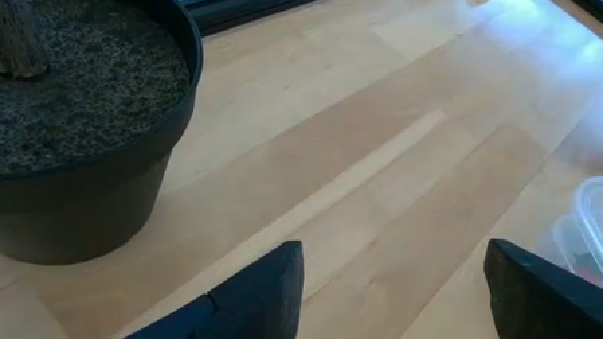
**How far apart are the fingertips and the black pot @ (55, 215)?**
It measures 4.8 inches.

